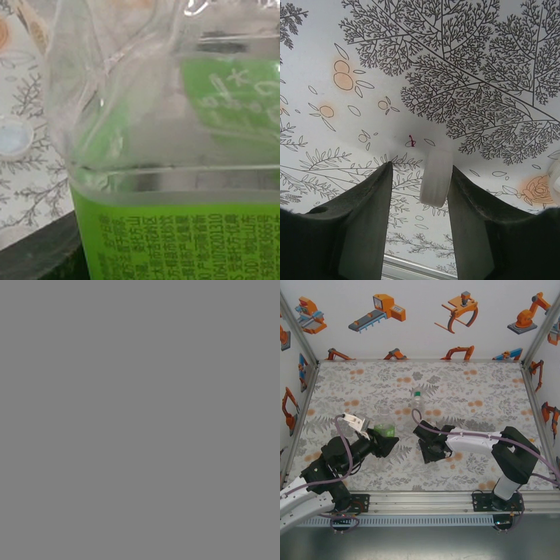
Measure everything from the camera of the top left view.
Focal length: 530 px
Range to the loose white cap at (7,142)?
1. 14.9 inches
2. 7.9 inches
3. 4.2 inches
1
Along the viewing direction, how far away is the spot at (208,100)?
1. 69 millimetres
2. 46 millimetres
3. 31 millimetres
1
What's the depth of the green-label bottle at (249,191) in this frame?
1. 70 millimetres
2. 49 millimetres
1
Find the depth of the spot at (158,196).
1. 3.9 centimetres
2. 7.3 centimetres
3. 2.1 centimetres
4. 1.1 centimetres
2
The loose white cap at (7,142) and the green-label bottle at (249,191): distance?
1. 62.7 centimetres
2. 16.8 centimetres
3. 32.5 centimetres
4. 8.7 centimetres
3
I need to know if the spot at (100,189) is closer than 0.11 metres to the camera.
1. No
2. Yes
2
